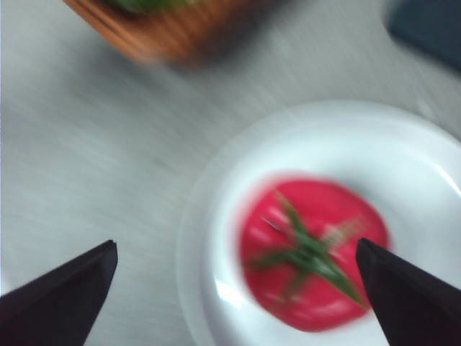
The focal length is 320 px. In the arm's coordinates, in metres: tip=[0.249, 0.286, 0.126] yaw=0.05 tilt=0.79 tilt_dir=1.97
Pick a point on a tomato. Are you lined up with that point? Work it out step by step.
Tomato: pixel (319, 306)
Where the gripper would land, going straight down: (284, 268)
Error right in the picture ≈ 0.023 m
Error up in the picture ≈ -0.021 m
Picture right, in the arm's axes = (cos(yaw), sin(yaw)) = (cos(0.05), sin(0.05)) = (0.999, 0.050)
Picture up, in the arm's axes = (-sin(yaw), cos(yaw)) = (-0.050, 0.999)
Move = error right × picture right + error up × picture up = 0.023 × (0.999, 0.050) + (-0.021) × (-0.050, 0.999) = (0.024, -0.020) m
New position = tip + move = (0.249, 0.286) + (0.024, -0.020) = (0.273, 0.266) m
Length of the move = √(0.024² + (-0.020)²) = 0.031 m
Lined up (within 0.02 m)? 0.031 ≥ 0.02, so no
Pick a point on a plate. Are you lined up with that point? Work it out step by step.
Plate: pixel (392, 158)
Where the gripper would land, going straight down: (284, 268)
Error right in the picture ≈ 0.071 m
Error up in the picture ≈ 0.066 m
Picture right, in the arm's axes = (cos(yaw), sin(yaw)) = (cos(0.05), sin(0.05)) = (0.999, 0.050)
Picture up, in the arm's axes = (-sin(yaw), cos(yaw)) = (-0.050, 0.999)
Move = error right × picture right + error up × picture up = 0.071 × (0.999, 0.050) + 0.066 × (-0.050, 0.999) = (0.068, 0.069) m
New position = tip + move = (0.249, 0.286) + (0.068, 0.069) = (0.317, 0.355) m
Length of the move = √(0.068² + 0.069²) = 0.097 m
Lined up (within 0.02 m)? 0.097 ≥ 0.02, so no
